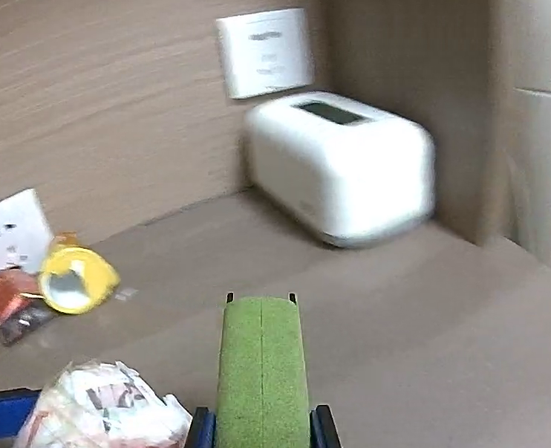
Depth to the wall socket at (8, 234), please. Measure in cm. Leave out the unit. 39.3
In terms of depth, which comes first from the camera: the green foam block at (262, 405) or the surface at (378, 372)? green foam block at (262, 405)
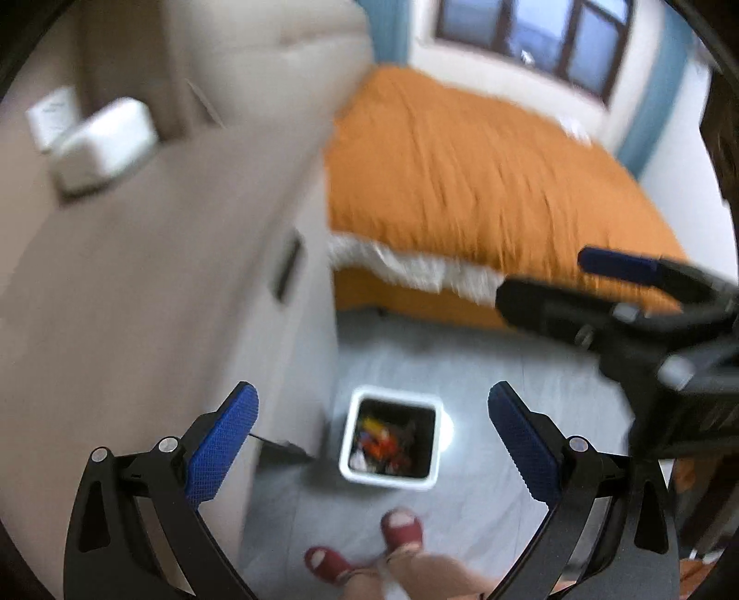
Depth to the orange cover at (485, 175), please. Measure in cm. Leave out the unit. 74.6
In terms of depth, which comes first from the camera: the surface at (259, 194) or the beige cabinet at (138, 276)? beige cabinet at (138, 276)
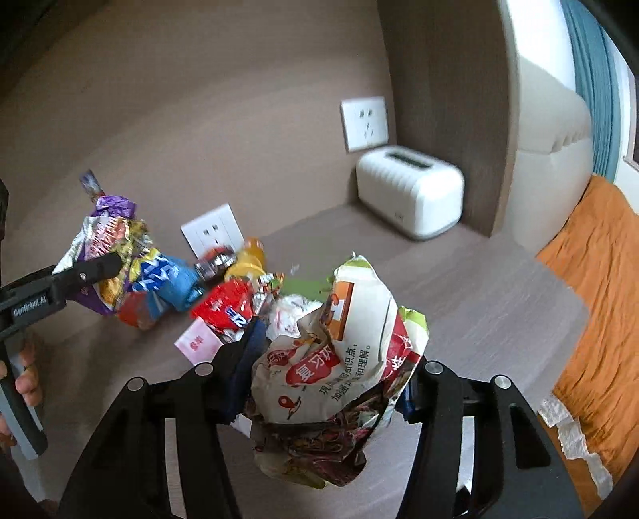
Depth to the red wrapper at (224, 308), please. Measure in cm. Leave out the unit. 23.6
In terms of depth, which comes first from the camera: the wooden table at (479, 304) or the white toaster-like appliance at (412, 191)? wooden table
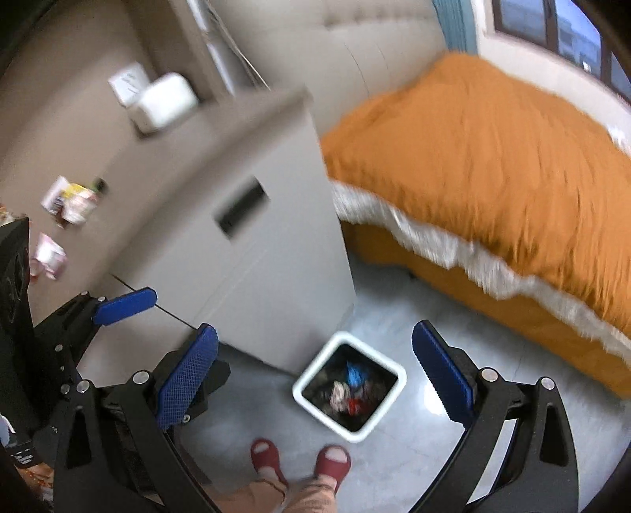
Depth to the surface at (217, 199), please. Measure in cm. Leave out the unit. 25.8
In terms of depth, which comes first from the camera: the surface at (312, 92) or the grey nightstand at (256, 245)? grey nightstand at (256, 245)
